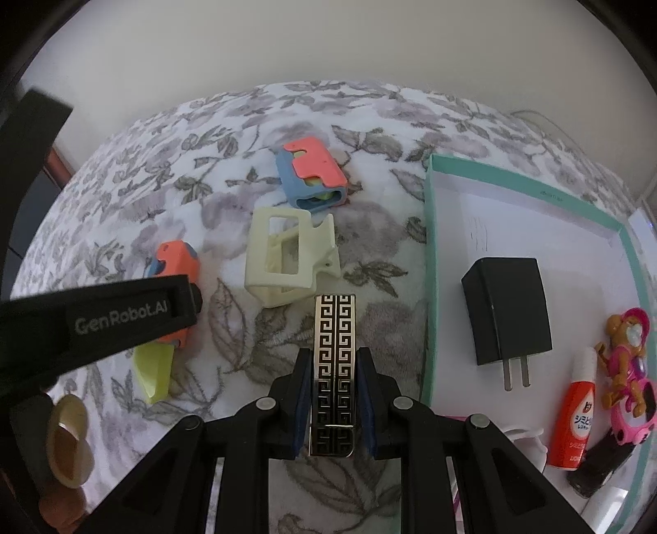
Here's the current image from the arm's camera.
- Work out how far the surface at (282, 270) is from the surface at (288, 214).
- ~3.3 centimetres
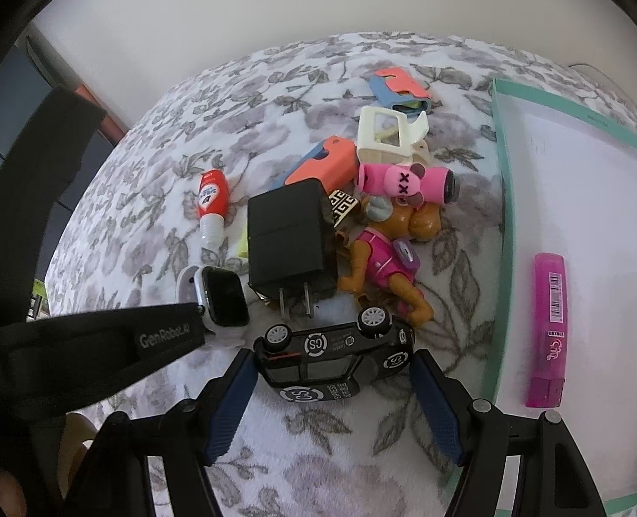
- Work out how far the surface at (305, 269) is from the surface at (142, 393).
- ~17.7 centimetres
